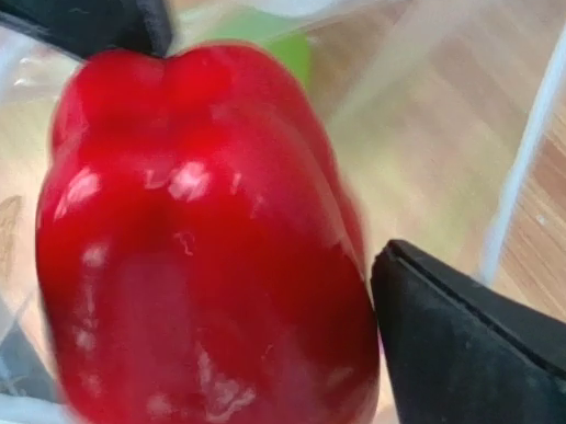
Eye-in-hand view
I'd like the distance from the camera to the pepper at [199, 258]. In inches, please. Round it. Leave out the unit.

5

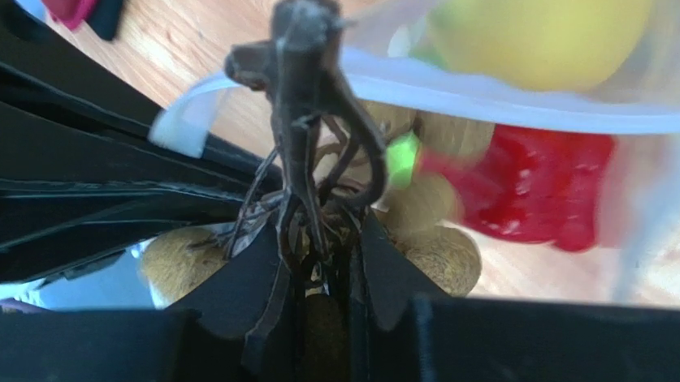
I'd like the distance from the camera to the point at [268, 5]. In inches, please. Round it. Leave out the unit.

15

